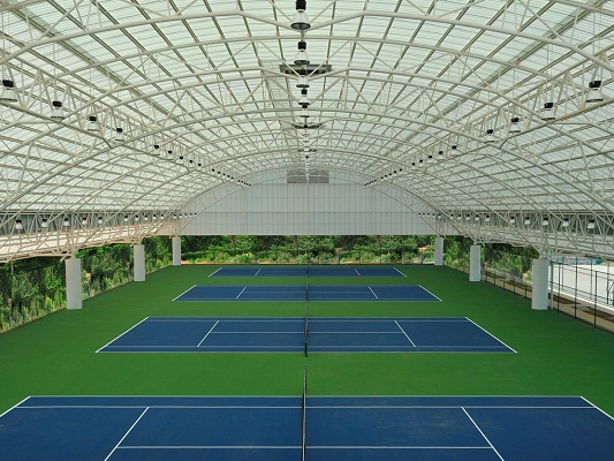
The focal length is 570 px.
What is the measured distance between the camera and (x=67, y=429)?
1698 cm

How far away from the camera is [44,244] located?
120 ft

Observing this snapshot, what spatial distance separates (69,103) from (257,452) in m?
15.7

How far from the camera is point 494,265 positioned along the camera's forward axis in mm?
47890

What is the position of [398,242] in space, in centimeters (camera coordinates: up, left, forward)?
(-141, -1058, 6589)

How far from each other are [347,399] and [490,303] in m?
22.0

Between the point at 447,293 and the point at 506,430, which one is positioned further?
the point at 447,293

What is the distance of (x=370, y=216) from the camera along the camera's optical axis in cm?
6373

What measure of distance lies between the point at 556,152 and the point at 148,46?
22.6 meters

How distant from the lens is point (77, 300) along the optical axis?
122 ft

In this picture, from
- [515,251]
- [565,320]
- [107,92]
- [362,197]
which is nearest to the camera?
[107,92]

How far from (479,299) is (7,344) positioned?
29.7 m

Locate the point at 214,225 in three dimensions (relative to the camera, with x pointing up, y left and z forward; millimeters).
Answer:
(585, 10409, 64052)

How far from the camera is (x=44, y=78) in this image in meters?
19.6

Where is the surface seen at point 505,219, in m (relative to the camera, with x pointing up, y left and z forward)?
(0.81, -14.62, 41.86)

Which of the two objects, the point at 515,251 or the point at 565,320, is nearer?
the point at 565,320

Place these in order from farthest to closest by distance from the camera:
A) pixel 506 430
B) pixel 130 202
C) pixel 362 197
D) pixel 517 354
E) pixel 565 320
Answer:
pixel 362 197
pixel 130 202
pixel 565 320
pixel 517 354
pixel 506 430

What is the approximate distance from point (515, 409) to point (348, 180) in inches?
1821

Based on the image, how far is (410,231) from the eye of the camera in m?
64.2

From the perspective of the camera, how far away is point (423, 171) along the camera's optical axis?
41133 mm

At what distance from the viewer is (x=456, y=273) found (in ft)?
184

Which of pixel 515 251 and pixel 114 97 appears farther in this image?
pixel 515 251

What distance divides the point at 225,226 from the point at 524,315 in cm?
3749
